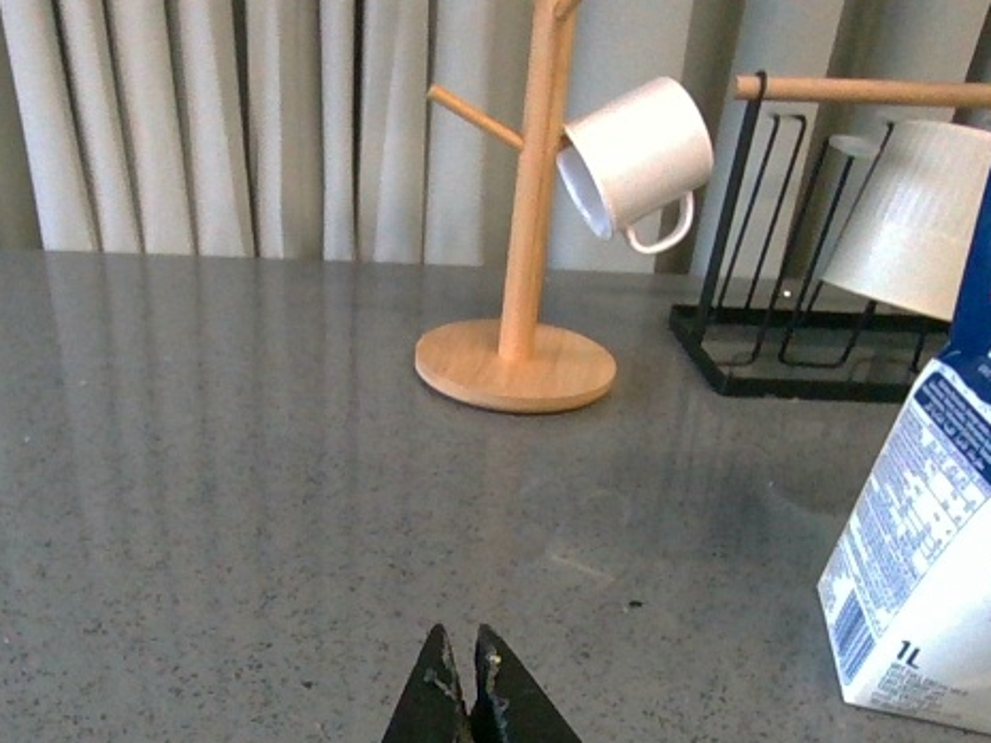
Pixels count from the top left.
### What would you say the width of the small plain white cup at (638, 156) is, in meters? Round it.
approximately 0.09 m

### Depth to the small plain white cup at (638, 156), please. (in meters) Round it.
approximately 0.46 m

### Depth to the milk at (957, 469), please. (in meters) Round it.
approximately 0.27 m

